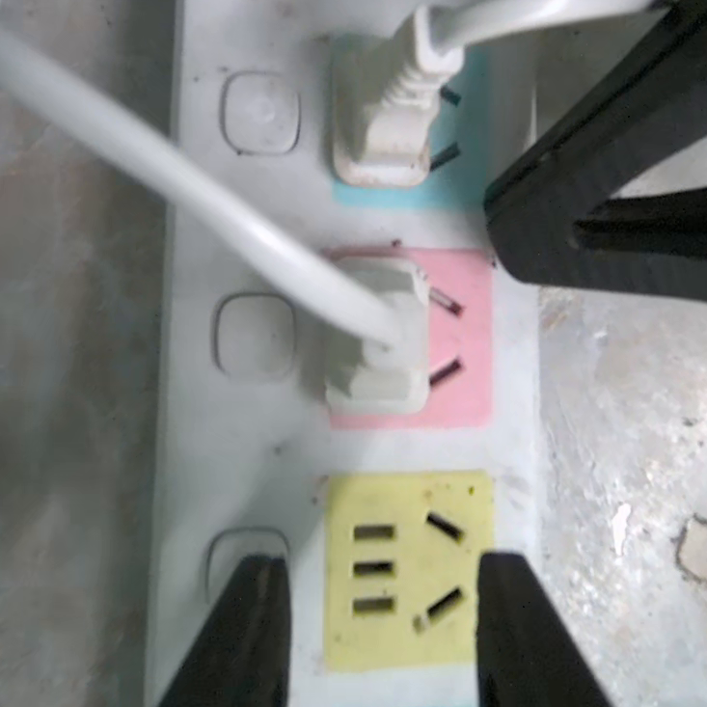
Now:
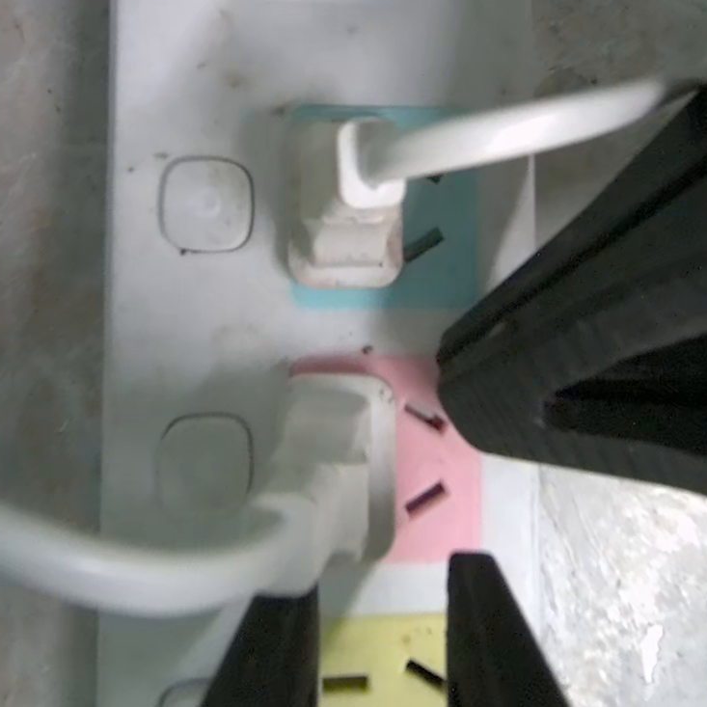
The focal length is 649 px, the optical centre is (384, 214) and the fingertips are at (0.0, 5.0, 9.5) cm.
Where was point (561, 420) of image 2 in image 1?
[591, 243]
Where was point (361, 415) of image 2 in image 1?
[399, 290]
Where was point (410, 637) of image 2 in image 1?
[431, 492]
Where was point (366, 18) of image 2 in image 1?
out of view
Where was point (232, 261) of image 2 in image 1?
[283, 162]
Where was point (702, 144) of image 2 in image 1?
[683, 16]
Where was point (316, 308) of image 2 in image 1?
[354, 205]
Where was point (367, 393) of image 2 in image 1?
[408, 269]
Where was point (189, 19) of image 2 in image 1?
out of view
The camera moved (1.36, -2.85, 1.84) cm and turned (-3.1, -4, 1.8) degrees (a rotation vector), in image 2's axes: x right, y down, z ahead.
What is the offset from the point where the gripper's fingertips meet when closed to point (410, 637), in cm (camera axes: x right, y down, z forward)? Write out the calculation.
Same point in image 1: (431, 492)
Lens distortion: small
Corrected for the turn = (431, 492) rotated by (3.1, 4, -1.8) degrees = (483, 451)
Disparity in y = 451 - 637 = -186 px
Pixels from centre = 451 - 214 = 237 px
Depth = (focal length * move down - pixels from centre * move ahead) / disparity = (649 * (-2.85) - 237 * 1.84) / (-186) = (-1849.65 - 436.08) / (-186) = -2285.73 / (-186) = 12.3 cm
Right of the camera ~ 0.5 cm
Down from the camera ~ 7.5 cm
From the fingertips = (right, down, depth) - fingertips = (0.5, 7.5, 12.3) - (0.0, 5.0, 9.5) = (0.5, 2.5, 2.8) cm
Between the fingers? no
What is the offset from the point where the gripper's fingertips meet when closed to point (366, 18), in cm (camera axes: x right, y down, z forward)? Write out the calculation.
Same point in image 1: out of view, so can't triangulate
Depth by eye ~ 12.3 cm
Right of the camera ~ -0.3 cm
Down from the camera ~ -3.5 cm
From the fingertips = (right, down, depth) - fingertips = (-0.3, -3.5, 12.3) - (0.0, 5.0, 9.5) = (-0.3, -8.5, 2.8) cm
Between the fingers? no
